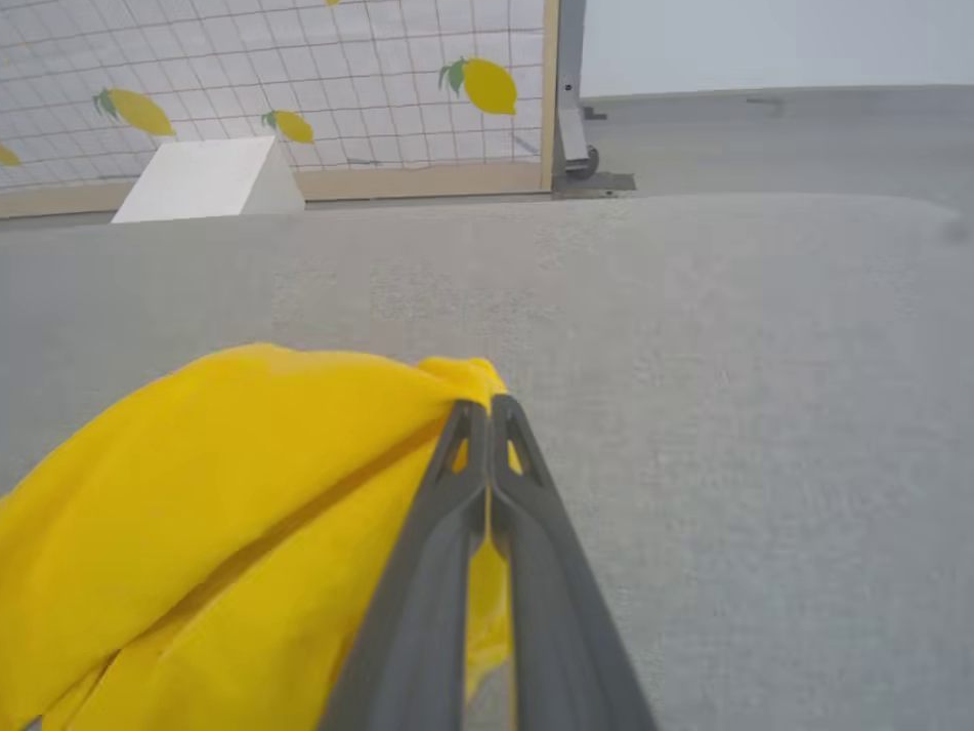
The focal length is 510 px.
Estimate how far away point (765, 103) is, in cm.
98.6
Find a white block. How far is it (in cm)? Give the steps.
Location: (206, 177)
Edge pixels: (135, 182), (292, 173)
Span in pixels = √((292 - 135)² + (182 - 173)²) = 157 px
Real span ≈ 25.7 cm
Distance from the camera = focal length · real span / span in pixels = 510 · 25.7 / 157 = 83.5 cm
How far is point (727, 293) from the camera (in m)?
0.321
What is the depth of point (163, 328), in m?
0.338
